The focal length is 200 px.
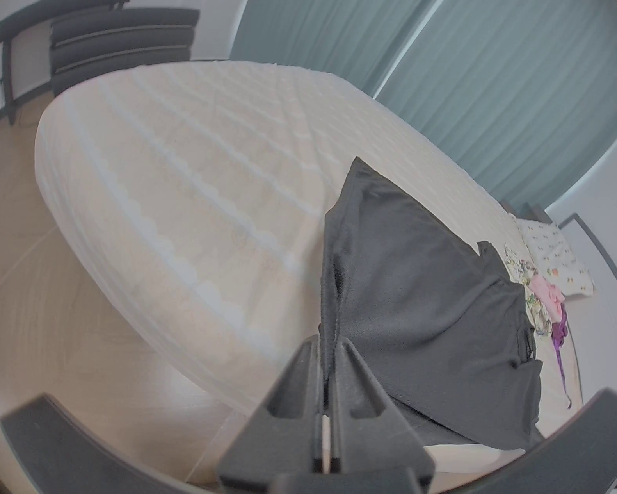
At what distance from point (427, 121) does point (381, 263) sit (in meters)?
1.607

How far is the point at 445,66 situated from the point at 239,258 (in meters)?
1.771

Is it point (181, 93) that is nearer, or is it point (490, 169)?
point (181, 93)

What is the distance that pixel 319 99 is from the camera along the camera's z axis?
0.556m

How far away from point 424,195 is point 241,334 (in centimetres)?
49.3

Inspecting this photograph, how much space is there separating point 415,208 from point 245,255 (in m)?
0.313

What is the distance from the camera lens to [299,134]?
0.357 meters

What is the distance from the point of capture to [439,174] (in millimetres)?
644

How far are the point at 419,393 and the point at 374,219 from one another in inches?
8.90

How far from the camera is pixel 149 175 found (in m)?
0.187

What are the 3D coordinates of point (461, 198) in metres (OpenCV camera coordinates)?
(0.558, -0.171, 0.609)

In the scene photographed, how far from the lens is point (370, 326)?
0.605 feet

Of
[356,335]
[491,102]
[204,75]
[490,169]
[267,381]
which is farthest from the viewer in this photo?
[490,169]

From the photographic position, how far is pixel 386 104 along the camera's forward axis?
50.72 inches

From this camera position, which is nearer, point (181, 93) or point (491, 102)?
point (181, 93)

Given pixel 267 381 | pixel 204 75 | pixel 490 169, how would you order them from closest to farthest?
1. pixel 267 381
2. pixel 204 75
3. pixel 490 169

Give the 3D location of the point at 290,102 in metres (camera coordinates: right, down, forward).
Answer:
(-0.050, -0.364, 0.443)

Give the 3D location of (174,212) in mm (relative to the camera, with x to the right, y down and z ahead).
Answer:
(-134, -32, 181)

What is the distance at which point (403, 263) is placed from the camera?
0.837 feet

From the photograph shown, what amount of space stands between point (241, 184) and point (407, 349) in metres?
0.266

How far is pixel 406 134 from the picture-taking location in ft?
2.606

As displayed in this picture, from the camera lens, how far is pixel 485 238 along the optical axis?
50.7cm
